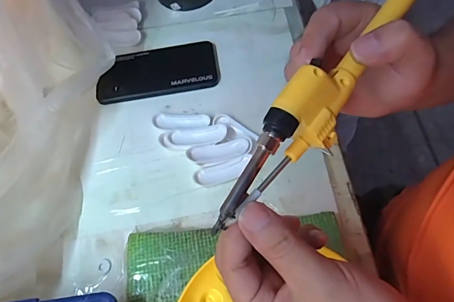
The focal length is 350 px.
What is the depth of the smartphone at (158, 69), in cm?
47.1
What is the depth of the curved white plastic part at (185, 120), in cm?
43.7
